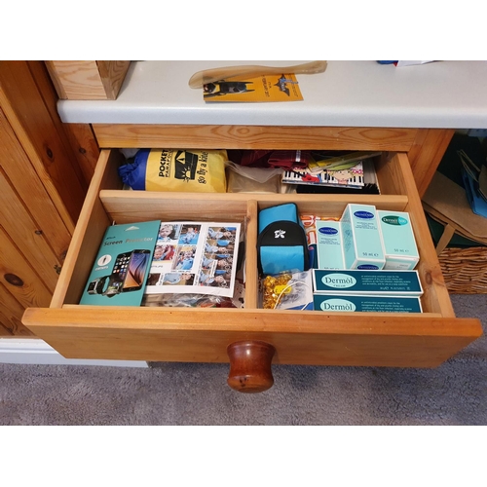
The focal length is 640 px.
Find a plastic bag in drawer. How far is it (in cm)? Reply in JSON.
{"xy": [176, 170], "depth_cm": 105.6}
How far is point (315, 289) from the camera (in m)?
0.940
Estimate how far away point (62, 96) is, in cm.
98.3
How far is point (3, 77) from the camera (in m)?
0.867
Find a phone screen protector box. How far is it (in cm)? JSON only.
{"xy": [122, 265], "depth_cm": 98.8}
